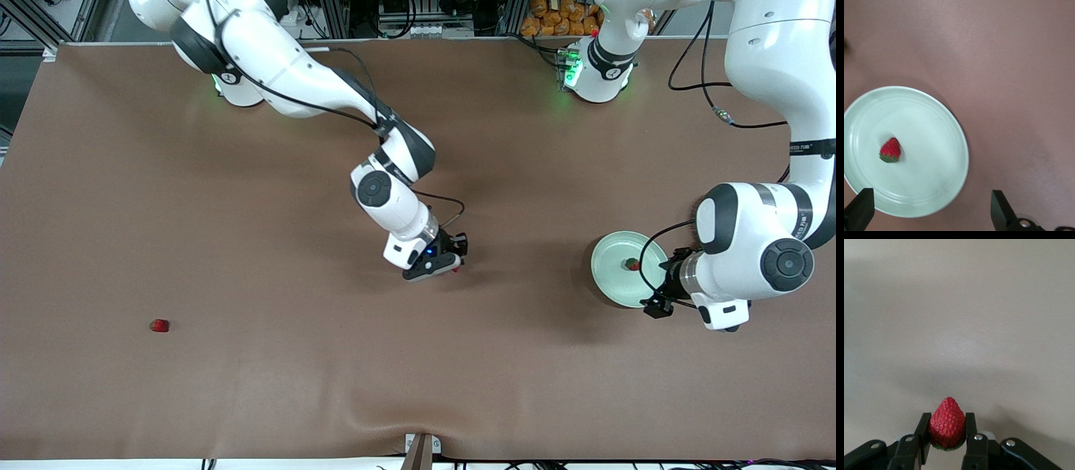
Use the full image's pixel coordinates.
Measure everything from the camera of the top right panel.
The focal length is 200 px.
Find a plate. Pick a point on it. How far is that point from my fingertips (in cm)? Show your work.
Where the fingertips would meet: pixel (932, 201), depth ≈ 16.4 cm
Plate: pixel (933, 128), depth ≈ 29.5 cm
Forward = object depth − fingertip depth = 29.5 − 16.4 = 13.1 cm
Right of the fingertips ≈ -0.7 cm
Down from the fingertips ≈ -5.8 cm
Distance = √(forward² + right² + down²) = √(13.1² + (-0.7)² + (-5.8)²) = 14.3 cm
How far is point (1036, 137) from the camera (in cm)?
28.1
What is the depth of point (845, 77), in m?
0.30
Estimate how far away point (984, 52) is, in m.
0.27
